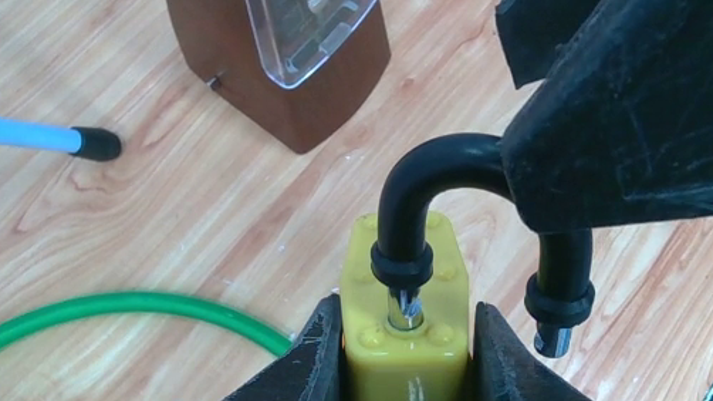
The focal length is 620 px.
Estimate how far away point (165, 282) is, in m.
0.351
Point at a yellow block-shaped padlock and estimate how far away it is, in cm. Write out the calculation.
Position in the image: (408, 396)
Edge pixels: (344, 344), (467, 341)
Span in pixels = √((467 - 344)² + (344 - 341)²) = 123 px
Actual span ≈ 2.3 cm
Distance = focal length × actual span / span in pixels = 620 × 2.3 / 123 = 11.6 cm
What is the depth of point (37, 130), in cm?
31.6
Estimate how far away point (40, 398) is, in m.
0.330
